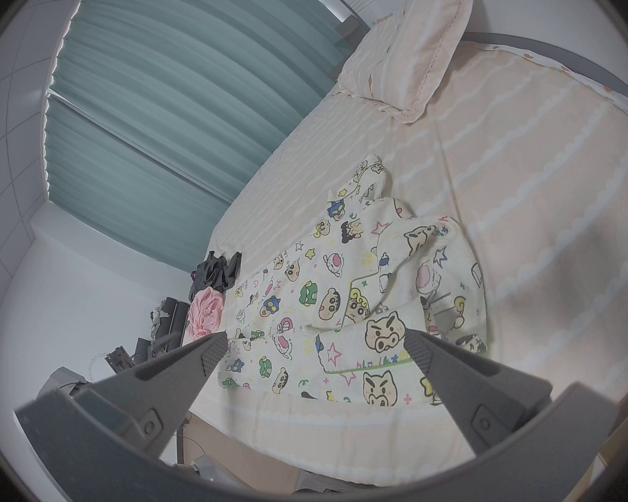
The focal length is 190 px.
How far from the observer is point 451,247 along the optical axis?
0.579ft

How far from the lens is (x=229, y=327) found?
55.9 cm

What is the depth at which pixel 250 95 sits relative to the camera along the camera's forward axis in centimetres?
106.8

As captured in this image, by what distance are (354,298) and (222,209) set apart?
73.25 inches

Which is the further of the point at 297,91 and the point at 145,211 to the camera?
the point at 145,211

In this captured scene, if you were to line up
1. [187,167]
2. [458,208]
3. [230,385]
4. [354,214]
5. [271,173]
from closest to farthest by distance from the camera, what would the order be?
1. [458,208]
2. [354,214]
3. [230,385]
4. [271,173]
5. [187,167]

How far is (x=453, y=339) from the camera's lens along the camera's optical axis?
5.81 inches

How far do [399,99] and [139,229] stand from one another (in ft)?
8.65

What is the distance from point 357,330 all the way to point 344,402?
0.306 ft

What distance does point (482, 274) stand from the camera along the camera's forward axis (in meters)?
0.16

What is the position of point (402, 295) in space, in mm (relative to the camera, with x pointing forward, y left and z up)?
(208, -105, -53)

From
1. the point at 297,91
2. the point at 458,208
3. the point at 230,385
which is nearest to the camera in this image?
the point at 458,208

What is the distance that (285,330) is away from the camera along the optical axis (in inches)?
13.94

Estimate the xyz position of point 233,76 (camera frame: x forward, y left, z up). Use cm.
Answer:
(94.0, 57.2, 123.0)

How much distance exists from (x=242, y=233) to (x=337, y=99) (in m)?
0.77

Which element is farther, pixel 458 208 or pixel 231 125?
pixel 231 125

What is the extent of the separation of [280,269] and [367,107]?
544mm

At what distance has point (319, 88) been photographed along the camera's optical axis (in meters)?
1.11

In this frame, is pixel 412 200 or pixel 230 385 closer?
pixel 412 200

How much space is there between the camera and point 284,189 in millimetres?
678

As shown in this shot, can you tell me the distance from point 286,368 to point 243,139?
158.2 centimetres

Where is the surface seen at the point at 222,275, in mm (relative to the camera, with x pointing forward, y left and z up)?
(738, 385, -106)

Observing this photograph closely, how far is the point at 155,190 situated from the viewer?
1.45m
